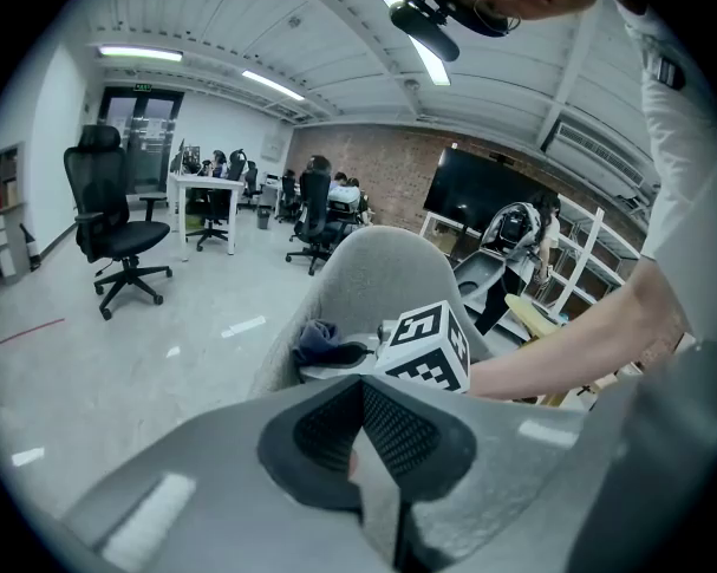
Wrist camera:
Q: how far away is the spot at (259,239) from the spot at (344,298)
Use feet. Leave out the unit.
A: 8.2
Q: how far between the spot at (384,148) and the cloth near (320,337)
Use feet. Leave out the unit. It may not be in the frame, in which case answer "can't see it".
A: 12.1
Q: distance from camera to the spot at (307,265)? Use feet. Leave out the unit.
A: 6.5
